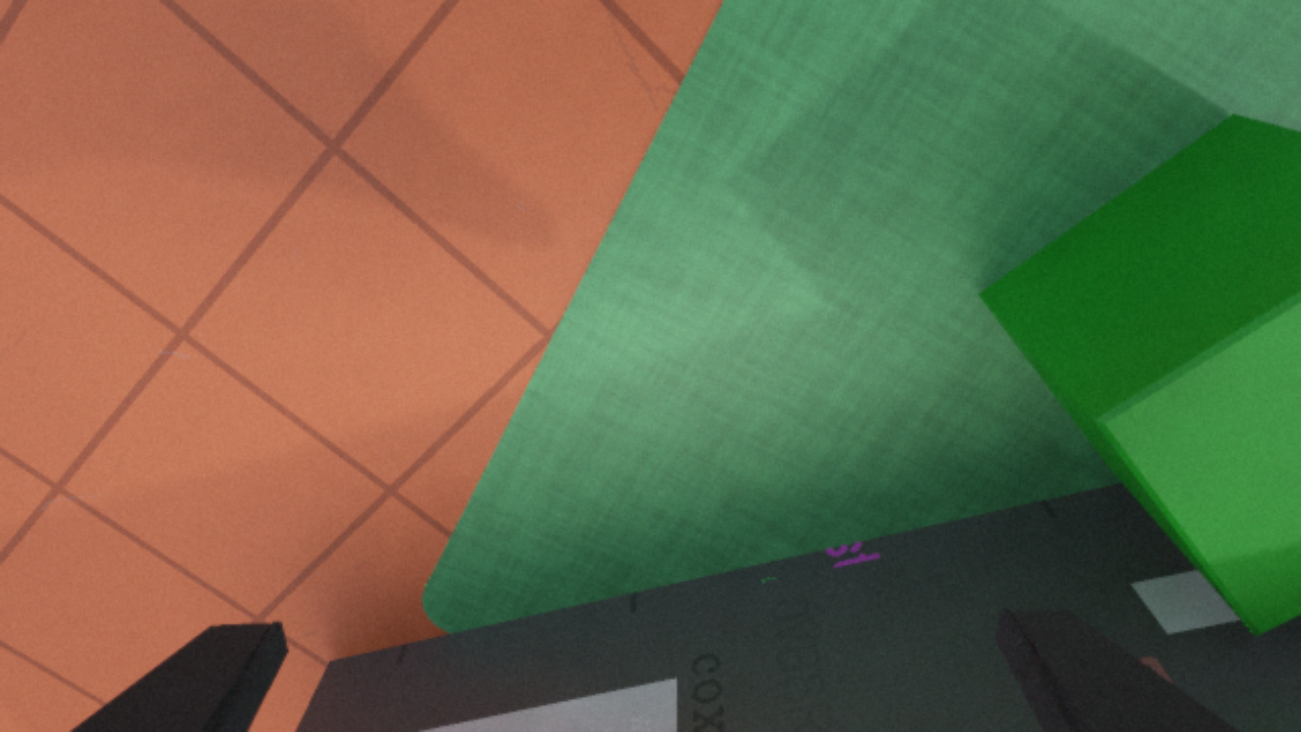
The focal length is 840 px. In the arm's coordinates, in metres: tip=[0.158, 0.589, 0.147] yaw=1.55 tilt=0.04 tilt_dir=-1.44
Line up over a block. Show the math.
Block: at (1188, 352)
Spot straight below the gripper: (654, 377)
Gap right in the image ≈ 0.067 m
Gap up in the image ≈ 0.025 m
Image right, in the arm's axes = (cos(yaw), sin(yaw)) = (cos(1.55), sin(1.55)) = (0.021, 1.000)
Image up, in the arm's axes = (-sin(yaw), cos(yaw)) = (-1.000, 0.021)
Move = gap right × image right + gap up × image up = 0.067 × (0.021, 1.000) + 0.025 × (-1.000, 0.021) = (-0.024, 0.068) m
Goal = tip + move = (0.158, 0.589) + (-0.024, 0.068) = (0.134, 0.657) m
Distance to move = √((-0.024)² + 0.068²) = 0.072 m
Lined up already (within 0.02 m)? 0.072 ≥ 0.02, so no
